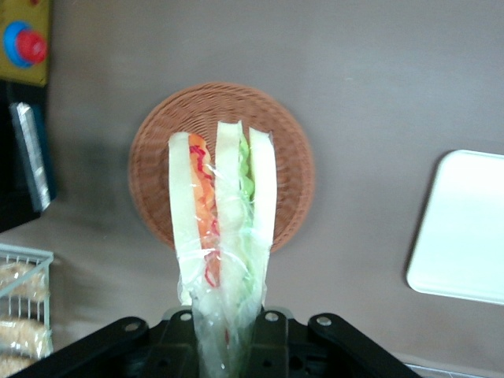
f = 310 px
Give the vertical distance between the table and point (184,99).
1.4 inches
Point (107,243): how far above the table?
0.0 inches
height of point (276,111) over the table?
1.8 inches
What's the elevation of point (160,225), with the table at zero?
1.5 inches
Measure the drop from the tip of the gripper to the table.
14.8 inches
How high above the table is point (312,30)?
0.0 inches
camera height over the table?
20.5 inches
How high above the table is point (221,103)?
0.8 inches
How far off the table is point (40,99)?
1.0 inches
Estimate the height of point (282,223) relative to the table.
1.5 inches
